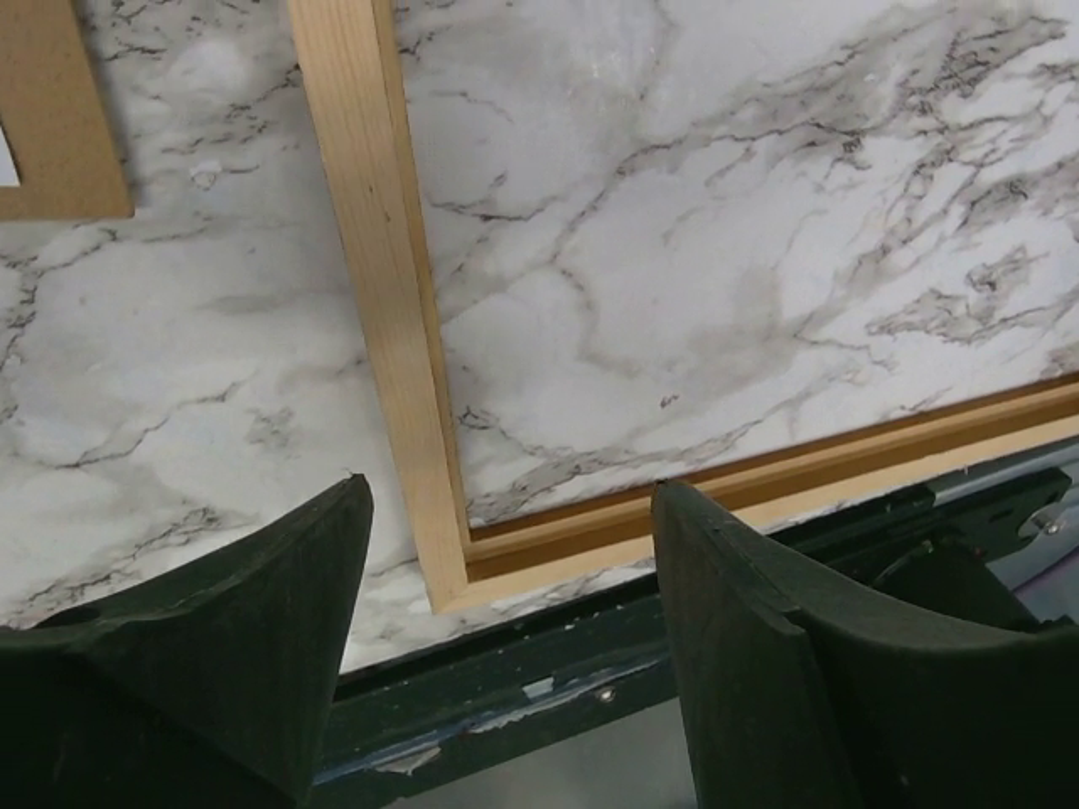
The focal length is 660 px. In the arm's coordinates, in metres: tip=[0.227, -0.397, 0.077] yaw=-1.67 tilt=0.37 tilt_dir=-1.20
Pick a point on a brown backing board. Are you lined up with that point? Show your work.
Brown backing board: at (51, 101)
Where the gripper would land: (454, 349)
Gap right in the picture: about -0.072 m
Gap up in the picture: about 0.076 m
Picture right, in the arm's axes = (cos(yaw), sin(yaw)) = (cos(-1.67), sin(-1.67)) = (-0.099, -0.995)
Picture up, in the arm's axes = (-sin(yaw), cos(yaw)) = (0.995, -0.099)
Move = gap right * picture right + gap up * picture up = -0.072 * (-0.099, -0.995) + 0.076 * (0.995, -0.099) = (0.083, 0.064) m
Goal = tip + move = (0.227, -0.397) + (0.083, 0.064) = (0.310, -0.333) m
Length of the move = sqrt(0.083^2 + 0.064^2) = 0.105 m
Lined up (within 0.02 m)? 0.105 >= 0.02, so no
